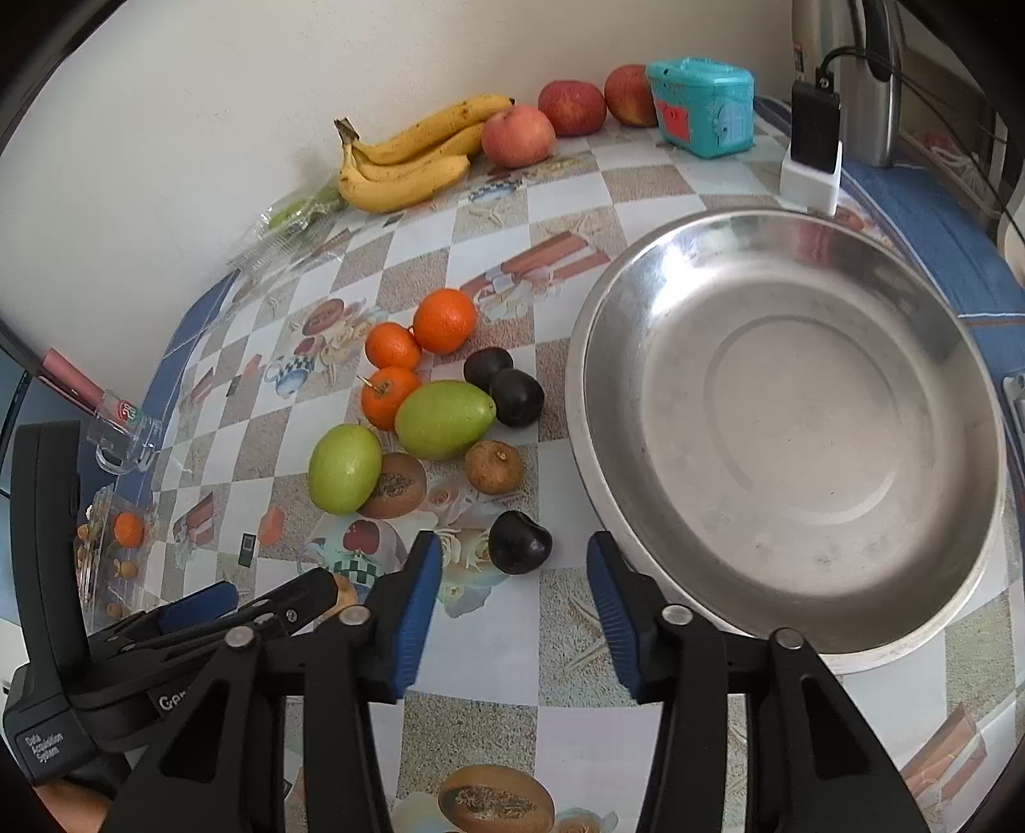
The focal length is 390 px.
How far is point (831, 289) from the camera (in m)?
0.159
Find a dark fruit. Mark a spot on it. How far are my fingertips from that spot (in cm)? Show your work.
Where the fingertips would meet: at (513, 549), depth ≈ 12.9 cm
Dark fruit: at (517, 542), depth ≈ 15.2 cm
Ahead = object depth - fingertip depth = 15.2 - 12.9 = 2.3 cm
Right of the fingertips ≈ 0.2 cm
Down from the fingertips ≈ 0.3 cm
Straight-line distance = sqrt(ahead^2 + right^2 + down^2) = sqrt(2.3^2 + 0.2^2 + 0.3^2) = 2.3 cm
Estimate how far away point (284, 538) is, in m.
0.220
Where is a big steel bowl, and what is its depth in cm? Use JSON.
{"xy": [781, 409], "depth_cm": 15.2}
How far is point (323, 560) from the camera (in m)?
0.202
